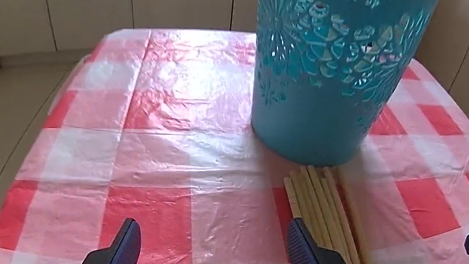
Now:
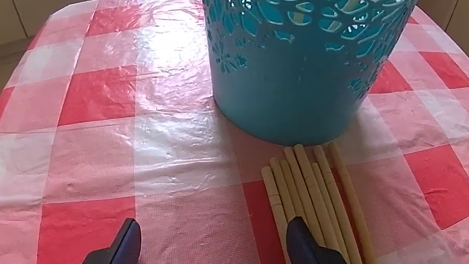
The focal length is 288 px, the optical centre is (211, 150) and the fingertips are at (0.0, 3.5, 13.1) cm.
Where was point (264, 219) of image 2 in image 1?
[285, 214]
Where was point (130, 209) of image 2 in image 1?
[187, 197]
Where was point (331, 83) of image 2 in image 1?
[343, 119]
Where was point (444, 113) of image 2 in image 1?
[432, 154]
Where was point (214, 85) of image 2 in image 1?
[254, 115]
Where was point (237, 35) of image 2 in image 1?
[282, 78]
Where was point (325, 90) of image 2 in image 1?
[339, 123]
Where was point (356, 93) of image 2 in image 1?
[360, 128]
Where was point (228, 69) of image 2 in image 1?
[271, 102]
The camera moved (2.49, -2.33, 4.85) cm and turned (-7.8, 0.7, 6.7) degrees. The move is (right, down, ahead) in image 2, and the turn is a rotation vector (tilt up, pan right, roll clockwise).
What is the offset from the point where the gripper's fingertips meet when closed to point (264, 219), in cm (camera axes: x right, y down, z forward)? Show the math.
In image 1: (285, 214)
Lens distortion: small
Corrected for the turn = (285, 214) rotated by (7.8, -0.7, -6.7) degrees = (284, 165)
Parallax in y = 165 - 219 = -54 px
Pixels from centre = 165 - 150 = 15 px
Depth = (focal length * move down - pixels from centre * move ahead) / parallax = (288 * (-2.33) - 15 * 4.85) / (-54) = (-671.04 - 72.75) / (-54) = -743.79 / (-54) = 13.8 cm
Right of the camera = (x - centre x) * depth / focal length = (264 - 211) * 13.8 / 288 = 2.5 cm
Down from the camera = (y - centre y) * depth / focal length = (219 - 150) * 13.8 / 288 = 3.3 cm
From the fingertips = (right, down, depth) - fingertips = (2.5, 3.3, 13.8) - (0.0, 3.5, 13.1) = (2.5, -0.2, 0.7) cm
Is that point where the fingertips would close? maybe
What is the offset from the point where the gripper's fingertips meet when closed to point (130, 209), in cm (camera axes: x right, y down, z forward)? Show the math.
In image 1: (187, 197)
Lens distortion: small
Corrected for the turn = (187, 197) rotated by (7.8, -0.7, -6.7) degrees = (187, 160)
Parallax in x = 187 - 130 = 57 px
Pixels from centre = 187 - 211 = -24 px
Depth = (focal length * move right - pixels from centre * move ahead) / parallax = (288 * 2.49 - (-24) * 4.85) / 57 = (717.12 - (-116.4)) / 57 = 833.52 / 57 = 14.6 cm
Right of the camera ≈ -4.3 cm
Down from the camera ≈ 3.1 cm
From the fingertips = (right, down, depth) - fingertips = (-4.3, 3.1, 14.6) - (0.0, 3.5, 13.1) = (-4.3, -0.4, 1.5) cm
Is that point where the fingertips would close? no
